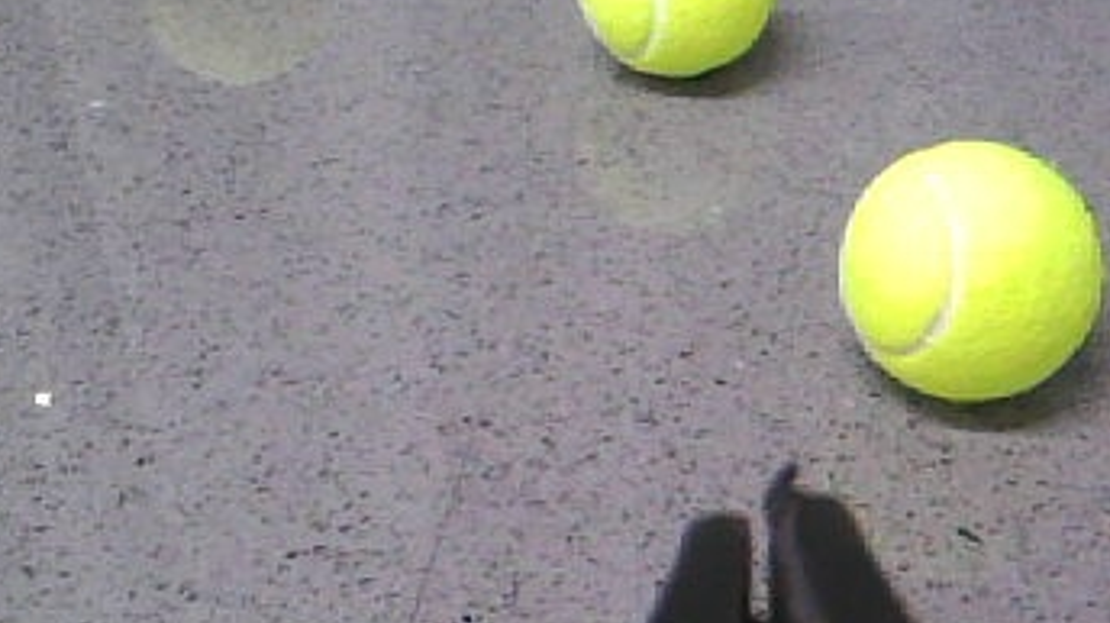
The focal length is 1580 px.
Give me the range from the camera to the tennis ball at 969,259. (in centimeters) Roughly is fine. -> From the lens, the tennis ball at 969,259 is about 38 centimeters away.
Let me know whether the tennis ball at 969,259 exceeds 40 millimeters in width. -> Yes.
